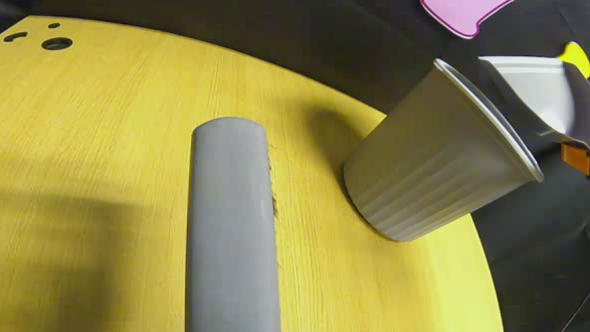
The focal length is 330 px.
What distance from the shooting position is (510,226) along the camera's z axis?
0.615 metres

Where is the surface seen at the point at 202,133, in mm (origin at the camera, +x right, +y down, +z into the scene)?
(-40, -18, 139)

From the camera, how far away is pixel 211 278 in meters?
0.097

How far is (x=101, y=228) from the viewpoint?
0.858 ft

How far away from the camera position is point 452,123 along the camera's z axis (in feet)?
1.156

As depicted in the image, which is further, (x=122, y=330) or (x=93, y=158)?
(x=93, y=158)

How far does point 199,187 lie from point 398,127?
35.9 centimetres

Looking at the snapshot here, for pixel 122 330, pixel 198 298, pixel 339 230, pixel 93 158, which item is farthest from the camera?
pixel 339 230

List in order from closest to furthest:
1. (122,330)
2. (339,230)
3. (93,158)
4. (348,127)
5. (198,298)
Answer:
(198,298) < (122,330) < (93,158) < (339,230) < (348,127)

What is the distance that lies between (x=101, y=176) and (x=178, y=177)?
89 mm

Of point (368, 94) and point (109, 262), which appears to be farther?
point (368, 94)

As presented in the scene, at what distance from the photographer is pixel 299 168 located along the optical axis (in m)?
0.470

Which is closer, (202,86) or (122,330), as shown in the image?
(122,330)

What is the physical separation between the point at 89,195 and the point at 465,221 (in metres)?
0.757

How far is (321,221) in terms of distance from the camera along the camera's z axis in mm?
423

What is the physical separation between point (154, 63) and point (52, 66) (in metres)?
0.167

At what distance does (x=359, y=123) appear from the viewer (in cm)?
67.7

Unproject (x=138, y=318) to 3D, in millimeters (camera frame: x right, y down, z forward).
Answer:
(-134, 146, 224)

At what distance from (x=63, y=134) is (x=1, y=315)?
24.1 centimetres

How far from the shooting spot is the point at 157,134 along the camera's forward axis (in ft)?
1.239

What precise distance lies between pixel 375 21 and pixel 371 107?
271mm

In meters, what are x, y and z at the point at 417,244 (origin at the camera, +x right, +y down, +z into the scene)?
(0.217, 0.142, 0.516)

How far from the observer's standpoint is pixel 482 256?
655 millimetres
